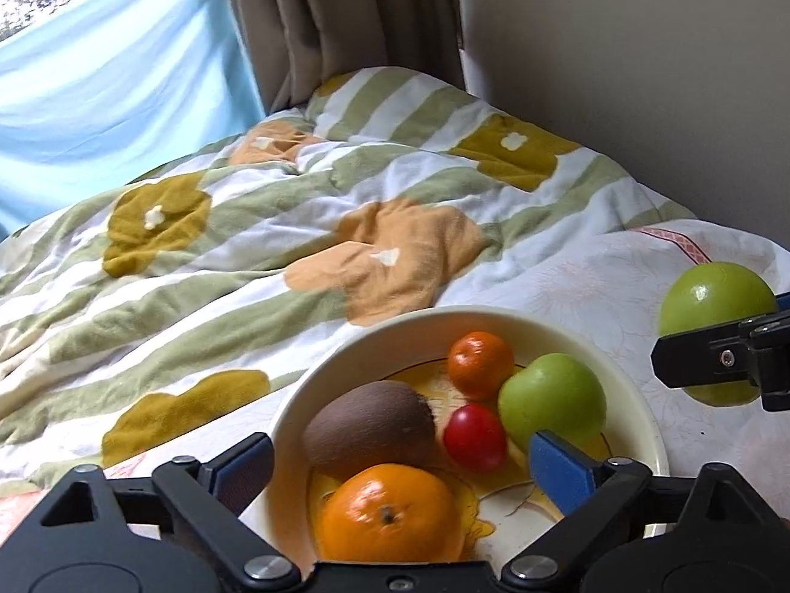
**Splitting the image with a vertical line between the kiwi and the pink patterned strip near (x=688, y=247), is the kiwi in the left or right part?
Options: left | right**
left

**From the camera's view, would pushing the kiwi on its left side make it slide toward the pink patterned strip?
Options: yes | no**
yes

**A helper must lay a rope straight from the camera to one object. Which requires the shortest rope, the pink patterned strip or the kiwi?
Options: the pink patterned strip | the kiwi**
the kiwi

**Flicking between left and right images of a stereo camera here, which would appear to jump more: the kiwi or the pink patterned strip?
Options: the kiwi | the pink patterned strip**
the kiwi

